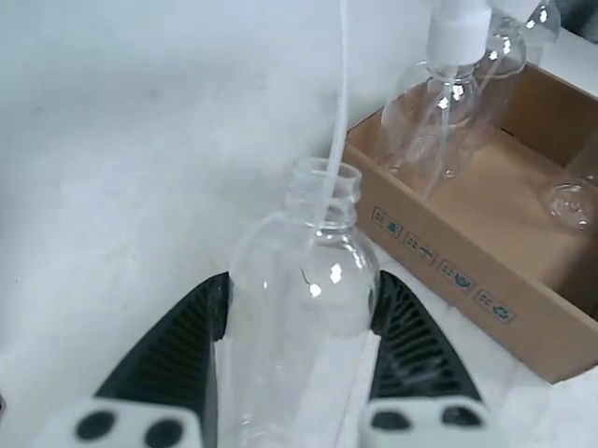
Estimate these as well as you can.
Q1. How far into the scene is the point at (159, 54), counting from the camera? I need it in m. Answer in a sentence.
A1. The camera is separated from the point at (159, 54) by 0.343m.

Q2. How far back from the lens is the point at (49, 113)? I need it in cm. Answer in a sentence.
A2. Relative to the camera, the point at (49, 113) sits at a depth of 29.6cm.

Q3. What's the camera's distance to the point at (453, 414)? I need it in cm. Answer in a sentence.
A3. The point at (453, 414) has a depth from the camera of 7.6cm.

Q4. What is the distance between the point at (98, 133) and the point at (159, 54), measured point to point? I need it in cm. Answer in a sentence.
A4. Measured in 3D, the distance from the point at (98, 133) to the point at (159, 54) is 9.7cm.

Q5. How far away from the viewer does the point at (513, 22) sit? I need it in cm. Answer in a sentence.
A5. The point at (513, 22) appears at a camera distance of 19.3cm.

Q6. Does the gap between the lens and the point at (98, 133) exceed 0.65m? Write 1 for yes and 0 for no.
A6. 0

